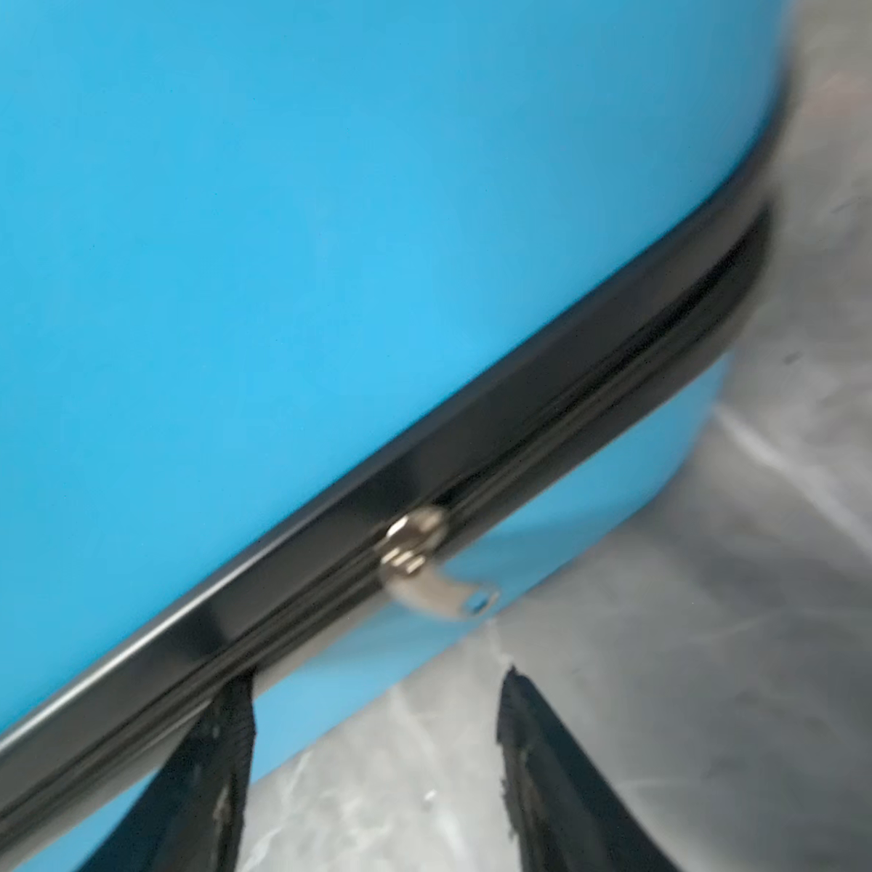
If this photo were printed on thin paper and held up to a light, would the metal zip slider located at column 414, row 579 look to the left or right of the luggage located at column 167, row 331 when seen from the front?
Right.
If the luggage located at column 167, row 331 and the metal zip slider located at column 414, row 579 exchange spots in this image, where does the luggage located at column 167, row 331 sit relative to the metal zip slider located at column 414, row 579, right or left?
Right.
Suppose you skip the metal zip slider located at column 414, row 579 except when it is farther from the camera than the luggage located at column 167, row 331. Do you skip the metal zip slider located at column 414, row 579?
No.
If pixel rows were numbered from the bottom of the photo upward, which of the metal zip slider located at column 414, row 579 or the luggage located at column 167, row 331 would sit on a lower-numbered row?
The metal zip slider.
